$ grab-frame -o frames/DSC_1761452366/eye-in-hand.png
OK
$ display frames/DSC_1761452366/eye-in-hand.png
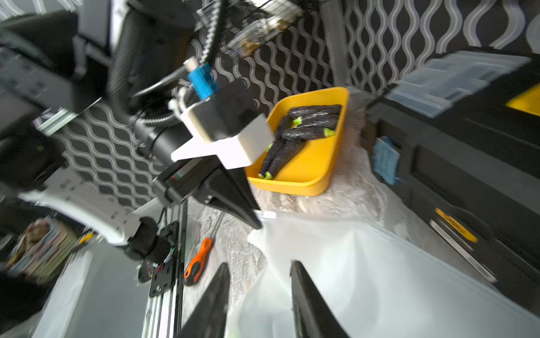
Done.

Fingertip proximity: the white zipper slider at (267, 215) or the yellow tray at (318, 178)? the white zipper slider
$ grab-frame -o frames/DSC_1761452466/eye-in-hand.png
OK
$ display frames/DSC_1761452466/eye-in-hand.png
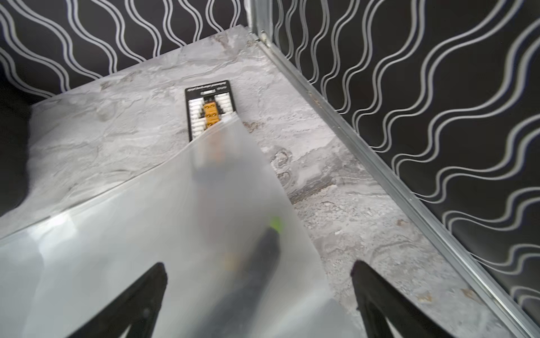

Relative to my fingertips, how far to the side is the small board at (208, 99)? 3.1 inches to the left
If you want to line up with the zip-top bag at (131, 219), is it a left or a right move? left
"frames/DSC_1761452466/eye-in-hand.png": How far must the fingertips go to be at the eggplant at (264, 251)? 4.3 inches
